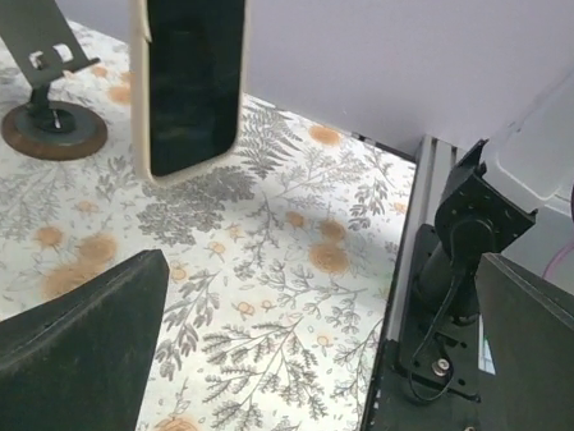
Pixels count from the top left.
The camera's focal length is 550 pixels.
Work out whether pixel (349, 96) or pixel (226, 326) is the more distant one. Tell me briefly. Looks like pixel (349, 96).
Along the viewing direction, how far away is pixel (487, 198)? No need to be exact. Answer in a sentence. I'd say 41 centimetres.
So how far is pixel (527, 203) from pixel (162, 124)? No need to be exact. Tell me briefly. Close to 27 centimetres.
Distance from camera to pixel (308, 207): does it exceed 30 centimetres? yep
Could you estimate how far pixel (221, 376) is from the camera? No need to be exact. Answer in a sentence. The depth is 40 centimetres.
